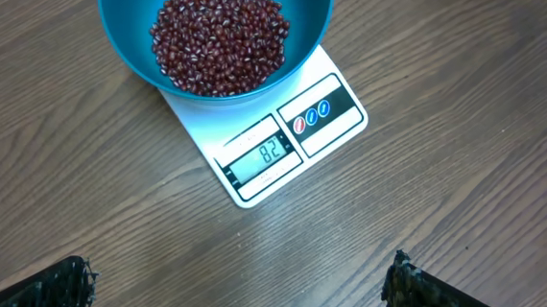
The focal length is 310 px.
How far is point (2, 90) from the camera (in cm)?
31.3
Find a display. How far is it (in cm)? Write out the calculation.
Pixel: (269, 153)
Endpoints: (235, 175), (281, 144)
Span in pixels = √((281 − 235)² + (175 − 144)²) = 55 px
True span ≈ 5.2 cm
Distance from the camera = focal length × true span ÷ span in pixels = 310 × 5.2 ÷ 55 = 29.3 cm
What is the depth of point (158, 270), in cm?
29.2
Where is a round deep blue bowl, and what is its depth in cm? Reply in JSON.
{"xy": [128, 7], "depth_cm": 24.9}
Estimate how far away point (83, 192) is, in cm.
30.1
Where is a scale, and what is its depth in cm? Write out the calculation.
Pixel: (264, 134)
Endpoints: (202, 152), (334, 63)
Span in pixels = √((334 − 202)² + (152 − 63)²) = 159 px
True span ≈ 15.2 cm
Distance from the camera = focal length × true span ÷ span in pixels = 310 × 15.2 ÷ 159 = 29.6 cm
